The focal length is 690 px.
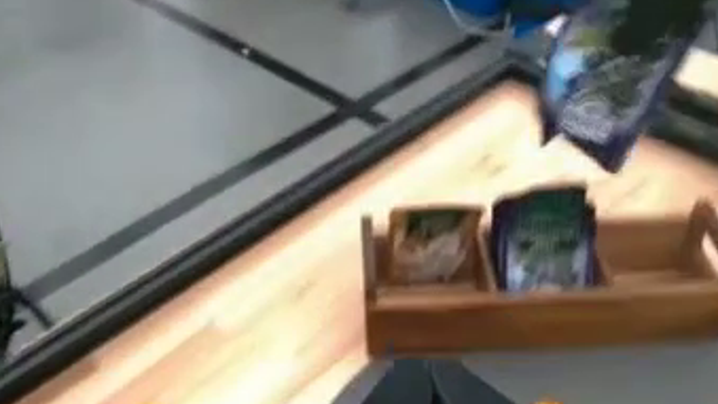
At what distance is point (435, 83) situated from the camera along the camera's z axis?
237.5 cm

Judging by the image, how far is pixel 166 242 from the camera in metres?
1.803

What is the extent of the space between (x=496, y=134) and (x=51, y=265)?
144.1 centimetres

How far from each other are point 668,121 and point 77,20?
268.9cm

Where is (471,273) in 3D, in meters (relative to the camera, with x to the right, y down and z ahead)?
(0.080, 0.052, 0.486)

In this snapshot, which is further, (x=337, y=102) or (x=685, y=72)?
(x=337, y=102)

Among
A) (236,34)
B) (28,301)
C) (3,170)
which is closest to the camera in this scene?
(28,301)

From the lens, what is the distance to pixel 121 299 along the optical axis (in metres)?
0.485

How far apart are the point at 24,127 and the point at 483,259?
2.153 m

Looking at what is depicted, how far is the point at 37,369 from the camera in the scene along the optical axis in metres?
0.443

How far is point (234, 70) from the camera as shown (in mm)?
2490

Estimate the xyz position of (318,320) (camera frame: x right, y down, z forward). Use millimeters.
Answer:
(-29, 85, 484)

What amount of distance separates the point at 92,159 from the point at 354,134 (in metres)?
0.802

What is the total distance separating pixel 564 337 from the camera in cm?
45.2

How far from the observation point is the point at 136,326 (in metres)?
0.486

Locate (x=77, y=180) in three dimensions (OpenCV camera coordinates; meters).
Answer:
(-0.822, -0.058, 2.022)

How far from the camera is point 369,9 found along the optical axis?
9.312 ft

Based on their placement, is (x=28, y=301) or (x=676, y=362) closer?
(x=676, y=362)

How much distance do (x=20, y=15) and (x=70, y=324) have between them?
2809 mm

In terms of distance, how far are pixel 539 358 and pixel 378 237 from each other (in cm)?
13.5

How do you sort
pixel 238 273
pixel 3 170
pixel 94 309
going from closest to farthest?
pixel 94 309
pixel 238 273
pixel 3 170

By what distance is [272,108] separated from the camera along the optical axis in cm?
228.7

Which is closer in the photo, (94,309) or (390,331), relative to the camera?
(390,331)
